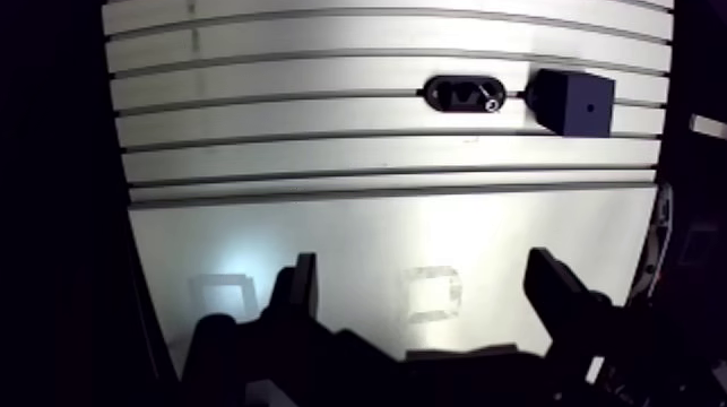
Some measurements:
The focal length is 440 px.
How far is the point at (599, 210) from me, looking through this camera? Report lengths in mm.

Roughly 592 millimeters

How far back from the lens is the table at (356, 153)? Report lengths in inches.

Roughly 21.2 inches

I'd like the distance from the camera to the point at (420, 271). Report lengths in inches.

Roughly 23.7 inches

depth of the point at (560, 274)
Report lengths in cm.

Roughly 14.1 centimeters

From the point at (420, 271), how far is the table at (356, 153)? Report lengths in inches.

Roughly 7.6 inches

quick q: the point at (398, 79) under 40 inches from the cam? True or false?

True

